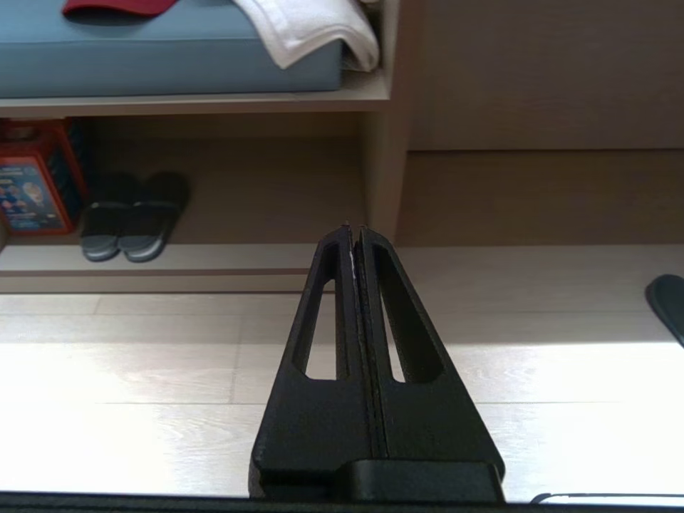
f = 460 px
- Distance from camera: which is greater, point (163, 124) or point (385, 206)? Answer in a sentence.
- Point (163, 124), it's more distant.
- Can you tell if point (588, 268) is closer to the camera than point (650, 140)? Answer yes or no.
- yes
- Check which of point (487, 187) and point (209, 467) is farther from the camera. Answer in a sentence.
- The farther one is point (487, 187).
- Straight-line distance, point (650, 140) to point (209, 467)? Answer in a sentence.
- The distance is about 140.6cm.
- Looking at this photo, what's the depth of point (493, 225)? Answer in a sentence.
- The camera is 113.2cm from point (493, 225).
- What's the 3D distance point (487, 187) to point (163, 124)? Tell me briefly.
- Close to 86.8cm.
